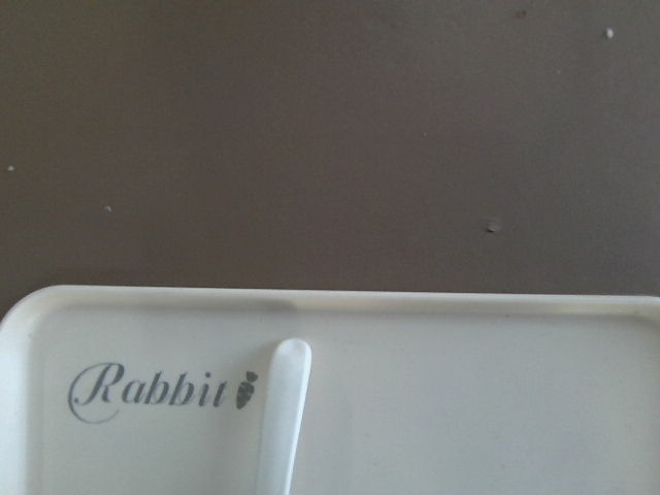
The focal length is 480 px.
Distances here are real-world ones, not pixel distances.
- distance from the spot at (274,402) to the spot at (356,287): 6.6 cm.
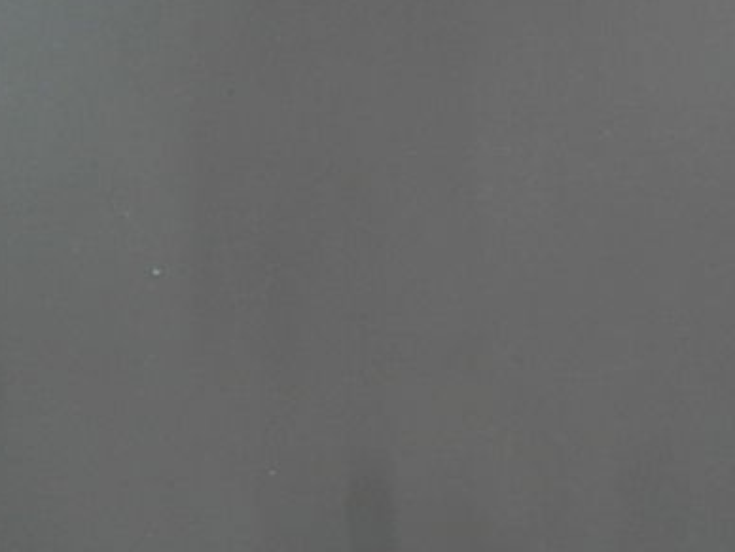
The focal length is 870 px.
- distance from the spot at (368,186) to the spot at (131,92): 11.5 cm.
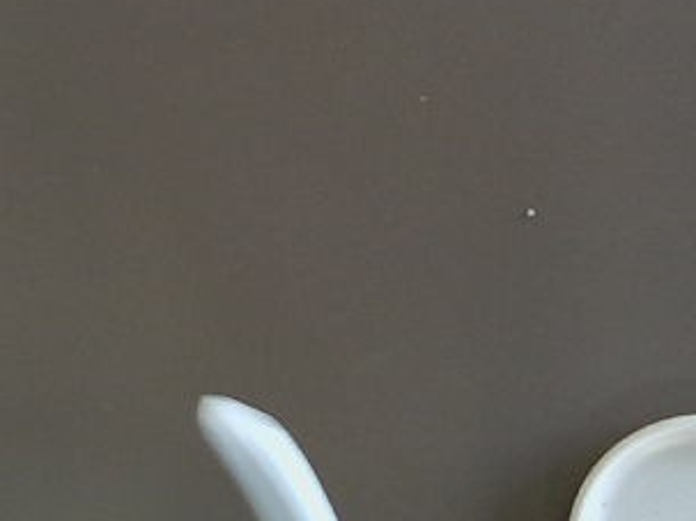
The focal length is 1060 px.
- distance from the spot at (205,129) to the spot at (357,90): 4.6 cm.
